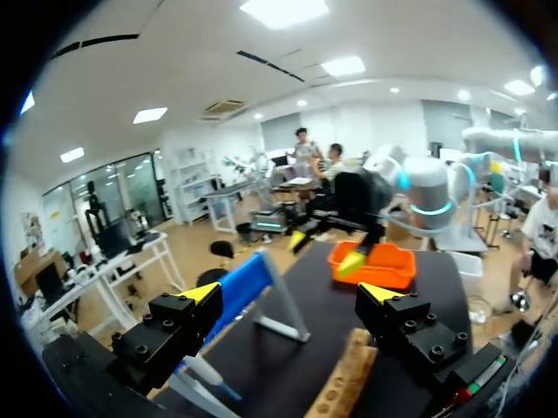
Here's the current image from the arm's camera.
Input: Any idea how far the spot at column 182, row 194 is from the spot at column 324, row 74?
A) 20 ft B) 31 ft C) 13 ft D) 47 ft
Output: C) 13 ft
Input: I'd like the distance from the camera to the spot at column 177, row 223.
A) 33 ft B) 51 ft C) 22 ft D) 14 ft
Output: D) 14 ft
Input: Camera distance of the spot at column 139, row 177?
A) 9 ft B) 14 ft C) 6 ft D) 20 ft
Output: B) 14 ft
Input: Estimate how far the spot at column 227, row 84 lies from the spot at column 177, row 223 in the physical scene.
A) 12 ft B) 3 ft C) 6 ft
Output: A) 12 ft
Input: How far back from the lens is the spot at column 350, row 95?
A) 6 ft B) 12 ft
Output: B) 12 ft
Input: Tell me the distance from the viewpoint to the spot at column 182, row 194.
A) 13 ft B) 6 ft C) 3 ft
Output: A) 13 ft
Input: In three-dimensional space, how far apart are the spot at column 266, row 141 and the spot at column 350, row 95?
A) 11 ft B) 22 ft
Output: A) 11 ft
